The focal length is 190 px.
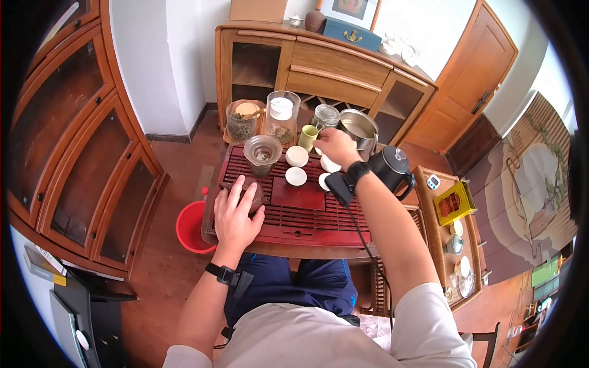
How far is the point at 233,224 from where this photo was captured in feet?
1.148

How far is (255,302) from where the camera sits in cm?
42.6

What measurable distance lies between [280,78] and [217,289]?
1006mm

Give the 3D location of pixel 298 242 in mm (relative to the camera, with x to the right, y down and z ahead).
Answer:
(12, 151, 422)

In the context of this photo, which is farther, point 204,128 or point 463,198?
point 204,128

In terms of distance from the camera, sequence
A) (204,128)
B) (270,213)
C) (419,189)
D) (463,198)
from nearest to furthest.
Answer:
(270,213)
(463,198)
(419,189)
(204,128)

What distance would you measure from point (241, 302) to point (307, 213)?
0.312 m

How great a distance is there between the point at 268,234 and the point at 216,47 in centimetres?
95.6

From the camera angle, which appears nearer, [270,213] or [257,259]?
[270,213]

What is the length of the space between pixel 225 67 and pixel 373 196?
39.01 inches

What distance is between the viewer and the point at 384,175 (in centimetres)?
52.2

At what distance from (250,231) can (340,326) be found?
0.298 metres

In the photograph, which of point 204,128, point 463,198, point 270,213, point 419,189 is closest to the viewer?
point 270,213

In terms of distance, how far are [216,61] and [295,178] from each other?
86.3 cm

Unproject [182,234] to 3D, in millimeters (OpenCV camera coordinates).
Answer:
(-456, 233, 649)

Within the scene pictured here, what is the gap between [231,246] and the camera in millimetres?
349

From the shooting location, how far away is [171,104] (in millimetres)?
1000

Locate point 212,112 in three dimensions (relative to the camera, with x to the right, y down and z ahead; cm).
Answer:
(-72.0, -57.4, 149.1)

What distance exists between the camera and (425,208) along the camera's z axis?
2.086 ft

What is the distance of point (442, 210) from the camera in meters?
0.615

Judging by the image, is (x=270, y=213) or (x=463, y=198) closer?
(x=270, y=213)

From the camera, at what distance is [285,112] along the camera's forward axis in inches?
24.69

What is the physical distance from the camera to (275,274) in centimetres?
51.9
